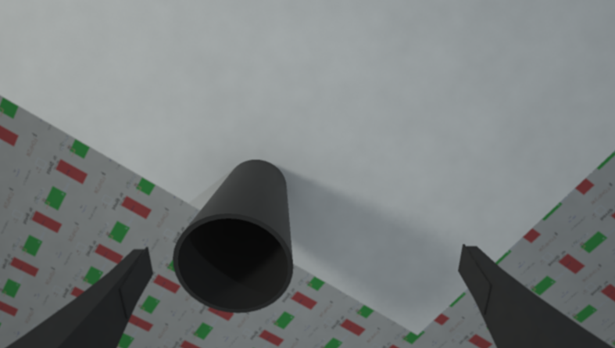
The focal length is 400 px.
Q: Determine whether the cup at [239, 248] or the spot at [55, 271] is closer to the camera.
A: The cup at [239, 248]
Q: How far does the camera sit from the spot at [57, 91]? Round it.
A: Approximately 30 centimetres
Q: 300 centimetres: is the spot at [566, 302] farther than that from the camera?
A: No
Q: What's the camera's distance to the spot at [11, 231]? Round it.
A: Approximately 115 centimetres
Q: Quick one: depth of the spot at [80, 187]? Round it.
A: Approximately 109 centimetres
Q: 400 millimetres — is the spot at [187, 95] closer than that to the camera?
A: Yes
